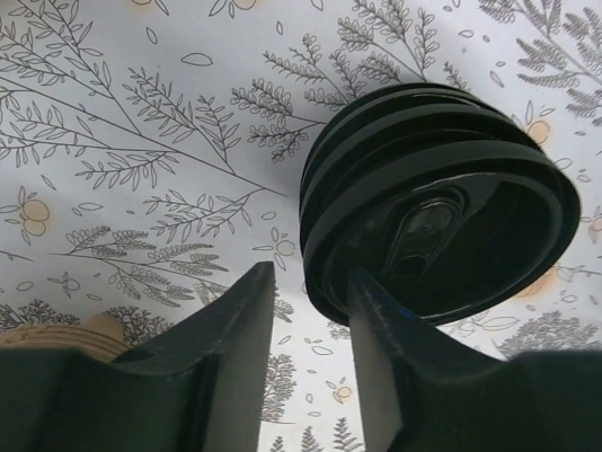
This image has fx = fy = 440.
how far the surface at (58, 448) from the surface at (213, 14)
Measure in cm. Approx. 16.4 cm.
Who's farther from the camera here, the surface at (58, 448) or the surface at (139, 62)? The surface at (139, 62).
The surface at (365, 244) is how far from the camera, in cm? Approx. 14.3 cm.
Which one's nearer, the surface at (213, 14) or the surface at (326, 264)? The surface at (326, 264).
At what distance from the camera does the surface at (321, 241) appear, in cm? Approx. 12.7 cm.
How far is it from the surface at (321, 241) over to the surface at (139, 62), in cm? Approx. 10.4 cm.
